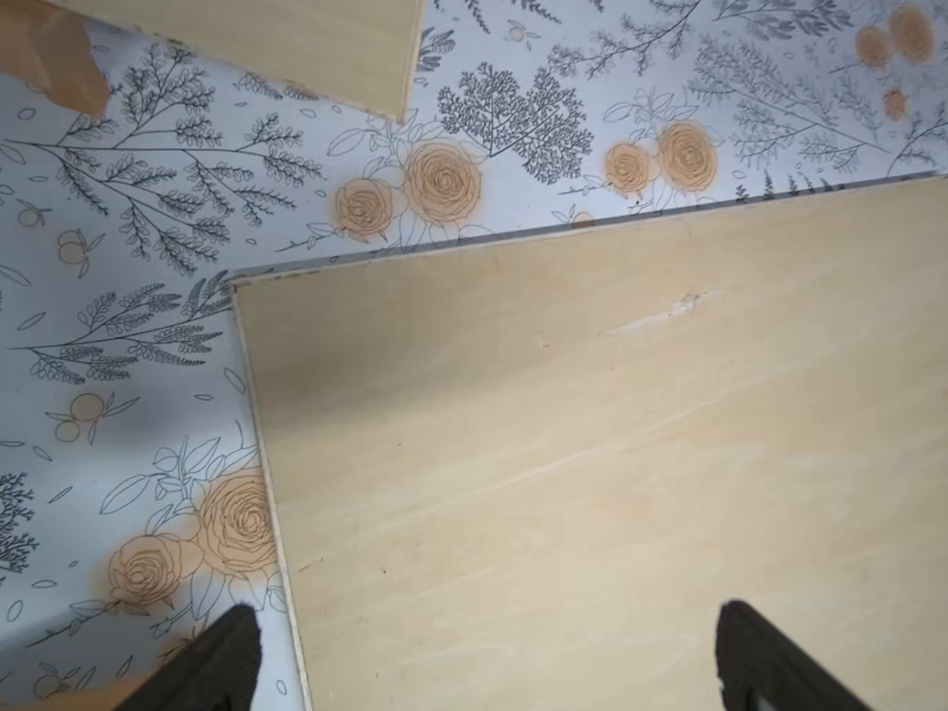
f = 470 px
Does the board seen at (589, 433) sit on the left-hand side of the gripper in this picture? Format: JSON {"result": false}
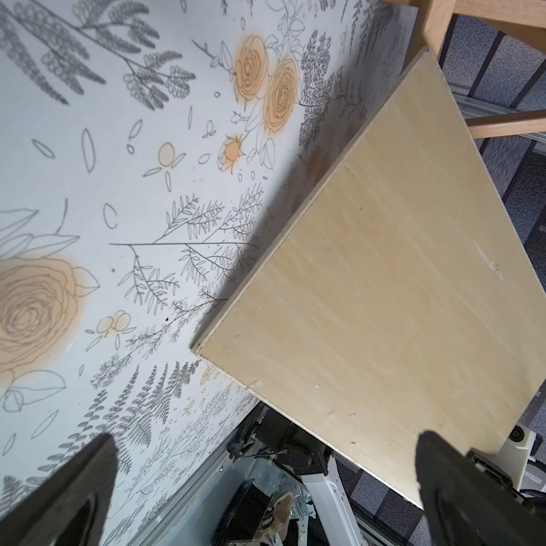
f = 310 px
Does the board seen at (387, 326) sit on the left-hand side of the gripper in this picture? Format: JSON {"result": false}
